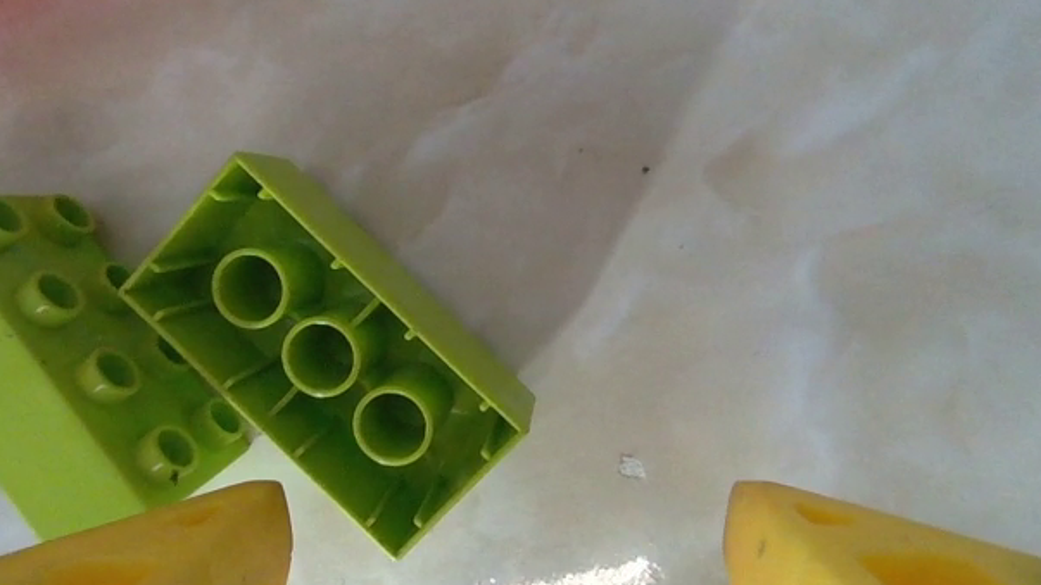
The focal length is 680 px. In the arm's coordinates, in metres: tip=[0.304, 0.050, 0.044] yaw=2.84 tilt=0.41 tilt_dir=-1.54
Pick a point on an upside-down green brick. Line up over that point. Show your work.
Upside-down green brick: pixel (332, 356)
Spot straight below the gripper: (534, 434)
Offset right in the image ≈ -0.034 m
Offset up in the image ≈ 0.017 m
Image right, in the arm's axes = (cos(yaw), sin(yaw)) = (cos(2.84), sin(2.84)) = (-0.955, 0.297)
Image up, in the arm's axes = (-sin(yaw), cos(yaw)) = (-0.297, -0.955)
Move = offset right × image right + offset up × image up = -0.034 × (-0.955, 0.297) + 0.017 × (-0.297, -0.955) = (0.027, -0.026) m
New position = tip + move = (0.304, 0.050) + (0.027, -0.026) = (0.331, 0.024) m
Distance to move = √(0.027² + (-0.026)²) = 0.037 m
Lined up to begin with (within 0.02 m)? 0.037 ≥ 0.02, so no
